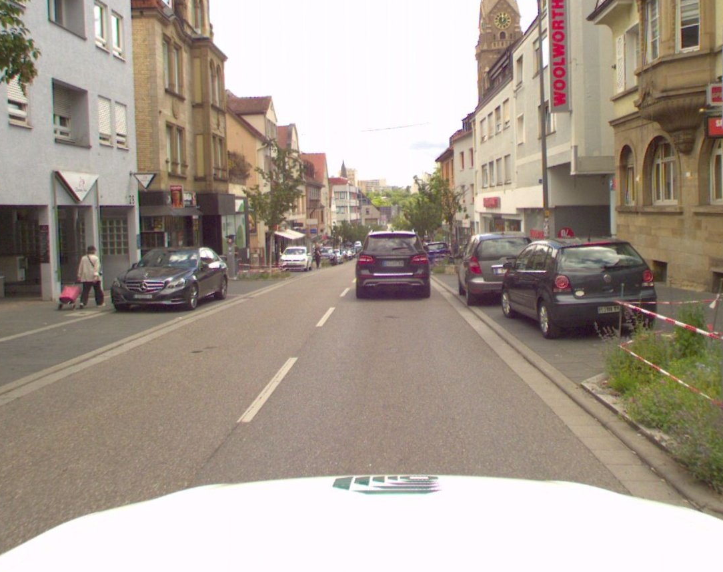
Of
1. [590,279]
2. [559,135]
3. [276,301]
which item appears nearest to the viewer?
[590,279]

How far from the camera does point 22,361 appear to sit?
359 inches

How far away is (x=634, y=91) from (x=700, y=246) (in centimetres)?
515

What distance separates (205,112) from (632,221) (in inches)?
791

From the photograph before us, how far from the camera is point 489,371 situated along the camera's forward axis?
24.6ft

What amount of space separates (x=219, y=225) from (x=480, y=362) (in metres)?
27.5

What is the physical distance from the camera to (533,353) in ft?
27.9

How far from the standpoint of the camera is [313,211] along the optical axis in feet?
260

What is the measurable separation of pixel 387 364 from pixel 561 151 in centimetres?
1782

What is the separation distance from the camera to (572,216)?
2579cm

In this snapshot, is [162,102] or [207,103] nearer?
[162,102]

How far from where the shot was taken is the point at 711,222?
13.5 metres

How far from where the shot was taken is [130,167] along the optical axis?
73.4 ft

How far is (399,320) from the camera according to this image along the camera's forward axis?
12004mm

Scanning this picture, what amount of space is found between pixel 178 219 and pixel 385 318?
1742 cm

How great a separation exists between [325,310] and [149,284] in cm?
413

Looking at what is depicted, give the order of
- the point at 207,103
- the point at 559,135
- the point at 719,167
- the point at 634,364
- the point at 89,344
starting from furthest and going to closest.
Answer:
the point at 207,103 > the point at 559,135 > the point at 719,167 > the point at 89,344 > the point at 634,364

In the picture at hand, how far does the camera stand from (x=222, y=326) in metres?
12.3

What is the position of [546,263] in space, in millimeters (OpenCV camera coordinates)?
(2715, -338, 9392)

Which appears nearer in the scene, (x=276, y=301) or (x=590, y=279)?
(x=590, y=279)

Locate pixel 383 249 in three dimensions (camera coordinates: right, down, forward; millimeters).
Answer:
(553, -886, 15768)

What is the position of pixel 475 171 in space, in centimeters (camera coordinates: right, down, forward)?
(860, -848, 4756)

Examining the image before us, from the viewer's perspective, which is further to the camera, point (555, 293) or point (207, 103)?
point (207, 103)
